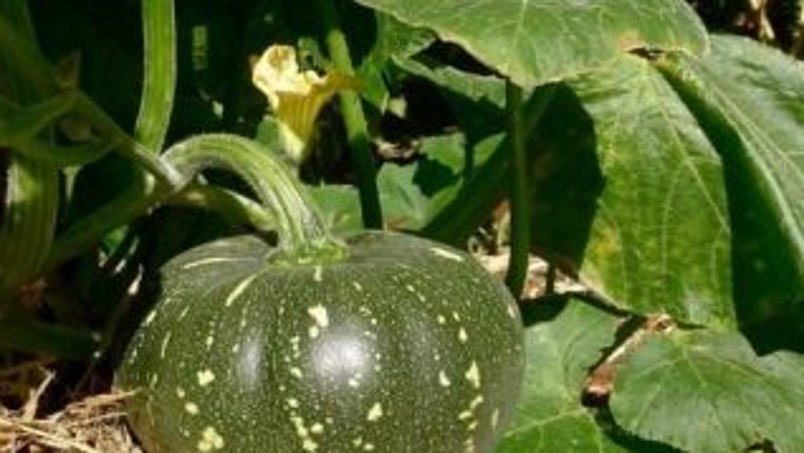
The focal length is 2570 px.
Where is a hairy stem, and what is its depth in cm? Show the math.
Position in the image: (517, 193)
Edges: (514, 82), (519, 297)
Apparent size = √((519 − 514)² + (297 − 82)²) = 215 px
Actual size ≈ 12.8 cm
Depth = focal length × actual size ÷ apparent size = 2570 × 12.8 ÷ 215 = 153.0 cm
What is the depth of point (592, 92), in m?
1.564
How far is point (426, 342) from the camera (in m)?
1.354
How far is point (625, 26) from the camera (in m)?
1.321
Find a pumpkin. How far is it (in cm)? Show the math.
Position in the image: (322, 375)
Edges: (120, 385), (519, 370)
Apparent size = √((519 − 120)² + (385 − 370)²) = 399 px
Actual size ≈ 21.1 cm
Depth = focal length × actual size ÷ apparent size = 2570 × 21.1 ÷ 399 = 135.9 cm
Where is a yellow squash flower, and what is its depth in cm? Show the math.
Position in the image: (294, 94)
Edges: (279, 44), (307, 153)
Apparent size = √((307 − 279)² + (153 − 44)²) = 113 px
Actual size ≈ 6.4 cm
Depth = focal length × actual size ÷ apparent size = 2570 × 6.4 ÷ 113 = 145.6 cm
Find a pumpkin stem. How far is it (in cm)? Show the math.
Position in the image: (264, 183)
Edges: (188, 137), (342, 251)
Apparent size = √((342 − 188)² + (251 − 137)²) = 192 px
Actual size ≈ 10.4 cm
Depth = focal length × actual size ÷ apparent size = 2570 × 10.4 ÷ 192 = 139.2 cm
